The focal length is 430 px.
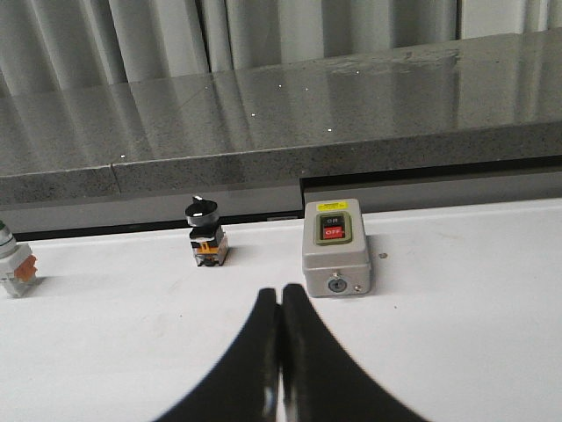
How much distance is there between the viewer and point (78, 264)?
0.512 metres

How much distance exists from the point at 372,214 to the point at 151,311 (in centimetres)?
27.2

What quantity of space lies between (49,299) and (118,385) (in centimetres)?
16.9

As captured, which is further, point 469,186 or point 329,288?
point 469,186

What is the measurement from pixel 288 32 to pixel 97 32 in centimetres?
45.4

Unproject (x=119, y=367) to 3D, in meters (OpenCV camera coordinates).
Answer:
(-0.129, 0.136, 0.355)

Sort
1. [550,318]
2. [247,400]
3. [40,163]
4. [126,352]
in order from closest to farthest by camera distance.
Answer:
[247,400] < [550,318] < [126,352] < [40,163]

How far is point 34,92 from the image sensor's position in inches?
45.38

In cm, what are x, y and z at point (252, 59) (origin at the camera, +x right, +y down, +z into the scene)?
(-6.2, -34.3, 105.2)

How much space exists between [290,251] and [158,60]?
2.632 feet

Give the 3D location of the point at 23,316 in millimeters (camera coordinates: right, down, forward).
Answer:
(-255, 115, 436)

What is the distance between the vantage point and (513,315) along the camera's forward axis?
34.5cm

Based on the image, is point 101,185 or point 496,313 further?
point 101,185

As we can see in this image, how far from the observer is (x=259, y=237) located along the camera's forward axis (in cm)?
50.8

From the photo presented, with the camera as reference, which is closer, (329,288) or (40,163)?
(329,288)

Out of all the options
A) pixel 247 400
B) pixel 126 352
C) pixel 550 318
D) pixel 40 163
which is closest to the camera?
pixel 247 400

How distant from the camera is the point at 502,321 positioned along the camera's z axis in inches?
13.43

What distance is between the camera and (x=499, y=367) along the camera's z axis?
0.303 meters

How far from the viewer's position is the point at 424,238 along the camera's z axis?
1.500 ft

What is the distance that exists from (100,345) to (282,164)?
25.8cm

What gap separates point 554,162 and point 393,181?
0.172 meters

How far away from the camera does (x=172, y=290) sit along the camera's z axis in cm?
43.9

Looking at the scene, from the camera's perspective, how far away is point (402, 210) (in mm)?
518
